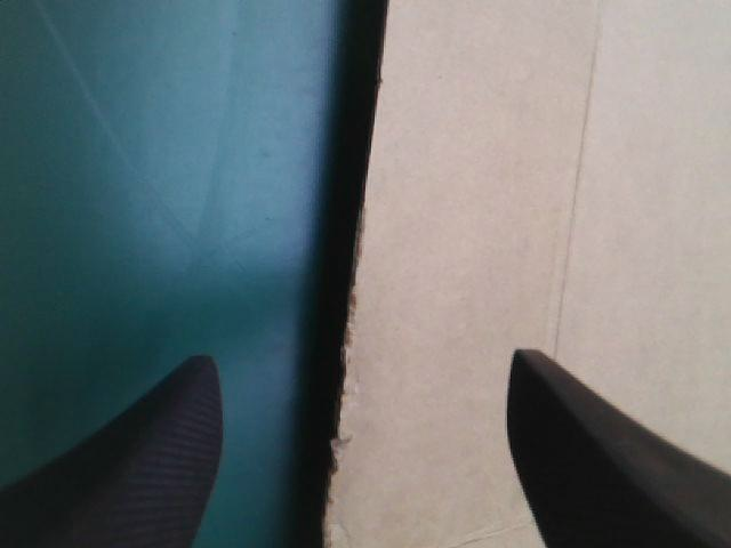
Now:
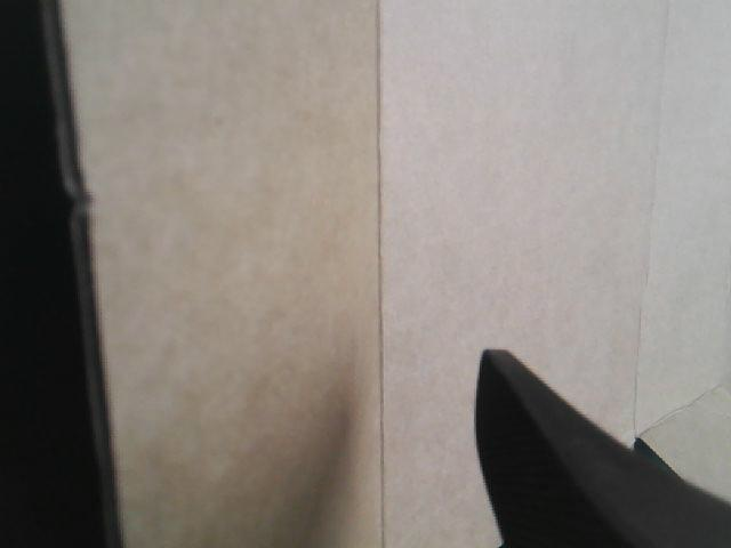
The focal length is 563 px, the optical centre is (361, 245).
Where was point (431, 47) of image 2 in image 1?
[611, 97]
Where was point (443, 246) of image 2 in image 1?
[606, 238]
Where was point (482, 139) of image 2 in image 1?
[645, 168]
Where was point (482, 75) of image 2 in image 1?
[649, 123]
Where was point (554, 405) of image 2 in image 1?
on the gripper
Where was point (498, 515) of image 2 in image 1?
on the gripper
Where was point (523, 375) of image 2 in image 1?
on the gripper
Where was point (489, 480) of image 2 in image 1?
on the gripper
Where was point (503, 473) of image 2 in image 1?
on the gripper
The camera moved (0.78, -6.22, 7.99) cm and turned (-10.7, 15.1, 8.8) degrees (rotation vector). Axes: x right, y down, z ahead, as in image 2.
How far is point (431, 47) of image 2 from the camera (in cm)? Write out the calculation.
Match in image 1: (611, 97)
Lens distortion: small
Without the rotation = (611, 97) rotated by (10.7, -15.1, -8.8) degrees = (427, -33)
Parallax in y = -33 - 47 = -80 px
Pixels from centre = -33 - 245 = -278 px
Depth = (focal length * move down - pixels from centre * move ahead) / parallax = (563 * (-6.22) - (-278) * 7.99) / (-80) = (-3501.86 - (-2221.22)) / (-80) = -1280.64 / (-80) = 16.0 cm
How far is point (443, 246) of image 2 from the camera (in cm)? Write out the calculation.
Match in image 1: (606, 238)
Lens distortion: small
Without the rotation = (606, 238) rotated by (10.7, -15.1, -8.8) degrees = (437, 111)
Parallax in y = 111 - 246 = -135 px
Pixels from centre = 111 - 245 = -134 px
Depth = (focal length * move down - pixels from centre * move ahead) / parallax = (563 * (-6.22) - (-134) * 7.99) / (-135) = (-3501.86 - (-1070.66)) / (-135) = -2431.2 / (-135) = 18.0 cm
